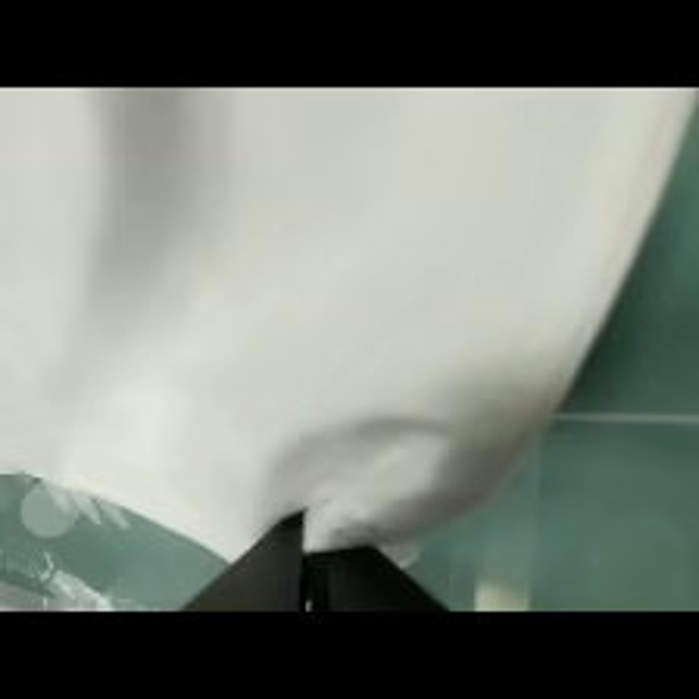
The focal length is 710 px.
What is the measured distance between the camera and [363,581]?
0.144 m

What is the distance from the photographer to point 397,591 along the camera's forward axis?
0.457ft

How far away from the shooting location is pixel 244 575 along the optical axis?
0.478ft
